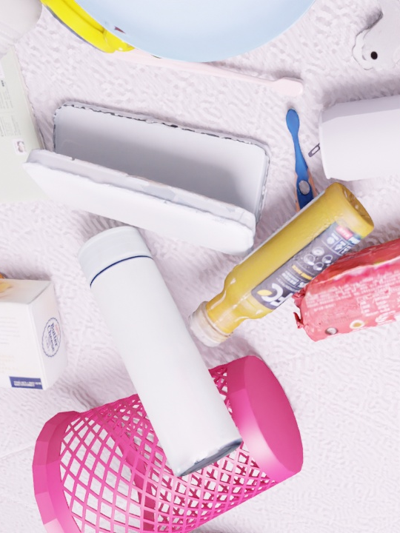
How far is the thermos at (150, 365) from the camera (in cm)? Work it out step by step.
Edge pixels: (106, 230), (210, 465)
True size across the line of sight ≈ 23.5 cm
Apparent size = √((210 − 106)² + (465 − 230)²) = 257 px
Focal length ≈ 680 px
Depth = focal length × true size / apparent size = 680 × 23.5 / 257 = 62.2 cm
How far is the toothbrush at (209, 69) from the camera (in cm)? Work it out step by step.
Edge pixels: (110, 54), (303, 90)
True size across the line of sight ≈ 16.7 cm
Apparent size = √((303 − 110)² + (90 − 54)²) = 196 px
Depth = focal length × true size / apparent size = 680 × 16.7 / 196 = 57.9 cm
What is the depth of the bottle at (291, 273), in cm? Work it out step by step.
Edge pixels: (195, 336), (359, 200)
True size across the line of sight ≈ 18.9 cm
Apparent size = √((359 − 195)² + (336 − 200)²) = 213 px
Depth = focal length × true size / apparent size = 680 × 18.9 / 213 = 60.3 cm
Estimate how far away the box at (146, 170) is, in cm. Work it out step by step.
Edge pixels: (32, 151), (262, 203)
True size across the line of sight ≈ 21.6 cm
Apparent size = √((262 − 32)² + (203 − 151)²) = 236 px
Depth = focal length × true size / apparent size = 680 × 21.6 / 236 = 62.2 cm
